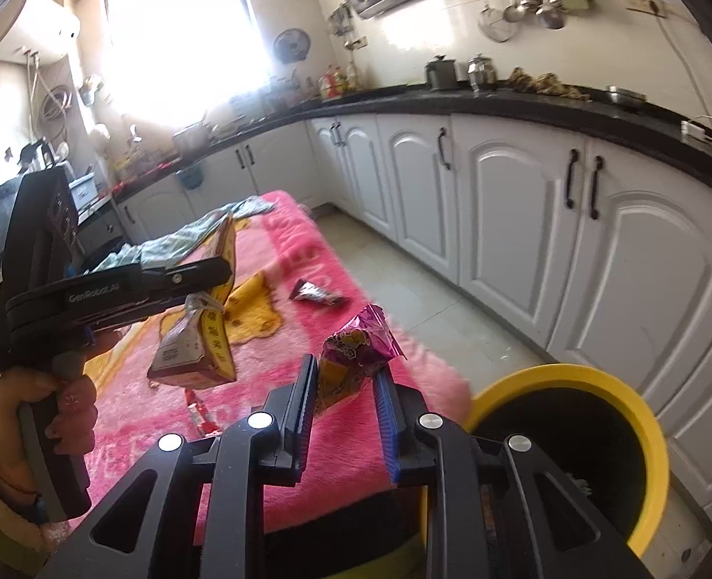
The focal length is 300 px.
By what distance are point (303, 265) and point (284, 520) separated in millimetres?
346

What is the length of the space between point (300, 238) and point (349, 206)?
48.90 inches

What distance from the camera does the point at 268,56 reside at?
1664 mm

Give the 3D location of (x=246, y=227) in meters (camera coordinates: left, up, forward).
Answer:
(0.247, 0.142, 0.633)

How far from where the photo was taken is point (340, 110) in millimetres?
1156

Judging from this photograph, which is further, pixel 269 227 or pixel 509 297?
pixel 509 297

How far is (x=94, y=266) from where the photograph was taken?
1.138 meters

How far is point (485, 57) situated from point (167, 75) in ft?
6.696

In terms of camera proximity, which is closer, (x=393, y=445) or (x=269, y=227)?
(x=393, y=445)

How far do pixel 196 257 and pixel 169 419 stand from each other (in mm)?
407

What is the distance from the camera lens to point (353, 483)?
191 millimetres

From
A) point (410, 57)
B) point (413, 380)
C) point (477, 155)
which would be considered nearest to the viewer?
point (413, 380)

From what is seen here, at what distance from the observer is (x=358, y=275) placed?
4.514ft

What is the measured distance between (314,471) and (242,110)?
90.91 inches

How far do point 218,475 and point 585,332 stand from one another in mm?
774

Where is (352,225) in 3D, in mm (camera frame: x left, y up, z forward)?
(18, 387, 1781)

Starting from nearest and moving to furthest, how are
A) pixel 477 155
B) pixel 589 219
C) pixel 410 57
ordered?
1. pixel 589 219
2. pixel 477 155
3. pixel 410 57

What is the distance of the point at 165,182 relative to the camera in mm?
1387

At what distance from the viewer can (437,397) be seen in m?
0.234

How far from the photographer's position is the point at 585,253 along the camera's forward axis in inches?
19.07

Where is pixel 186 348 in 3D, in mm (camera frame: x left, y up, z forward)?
(93, -32, 142)

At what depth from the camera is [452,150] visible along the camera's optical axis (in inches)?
28.66

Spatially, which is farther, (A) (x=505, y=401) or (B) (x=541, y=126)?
(B) (x=541, y=126)
